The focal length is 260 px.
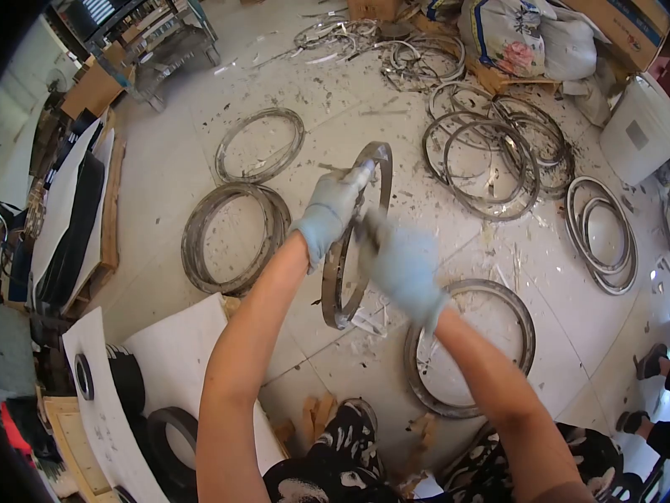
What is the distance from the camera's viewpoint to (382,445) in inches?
19.73

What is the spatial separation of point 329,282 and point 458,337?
171 millimetres

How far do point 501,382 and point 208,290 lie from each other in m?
0.749

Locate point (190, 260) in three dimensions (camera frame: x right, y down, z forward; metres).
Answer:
(-0.473, 0.029, 0.750)

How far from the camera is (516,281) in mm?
550

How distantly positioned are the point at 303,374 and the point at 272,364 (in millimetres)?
91

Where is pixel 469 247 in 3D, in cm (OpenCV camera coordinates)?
(34.9, -1.1, 60.5)

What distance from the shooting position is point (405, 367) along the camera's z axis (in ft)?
1.803

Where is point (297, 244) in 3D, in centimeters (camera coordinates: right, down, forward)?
(-4.0, -0.7, 27.4)

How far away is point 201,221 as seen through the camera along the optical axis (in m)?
0.792

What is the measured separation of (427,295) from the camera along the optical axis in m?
0.270

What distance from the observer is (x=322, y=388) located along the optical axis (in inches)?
22.90

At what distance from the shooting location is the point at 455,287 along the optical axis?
58.5 centimetres

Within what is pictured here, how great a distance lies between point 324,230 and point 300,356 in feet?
1.486

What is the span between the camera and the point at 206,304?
1.935ft

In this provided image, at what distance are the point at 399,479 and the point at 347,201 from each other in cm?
68.8

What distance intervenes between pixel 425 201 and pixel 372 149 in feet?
1.192

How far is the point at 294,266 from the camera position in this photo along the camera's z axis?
277 mm
